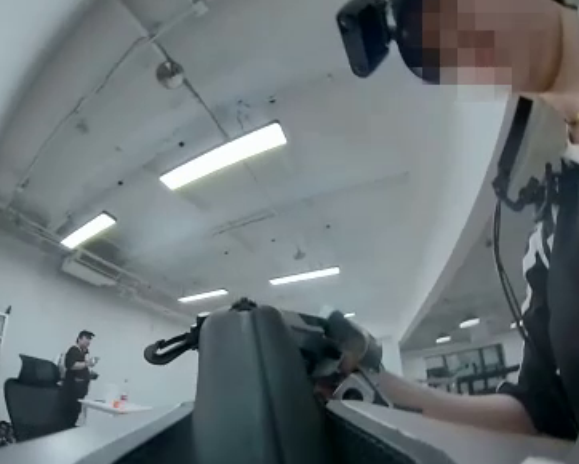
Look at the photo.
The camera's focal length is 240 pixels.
shallower of point x=267, y=181 and point x=79, y=130	point x=79, y=130
shallower of point x=403, y=255 and point x=144, y=221	point x=144, y=221
estimated 3D distance, point x=403, y=255 to point x=90, y=184	523 cm
Euclidean point x=447, y=245–point x=147, y=144	333 cm
distance camera to point x=447, y=245	246 cm
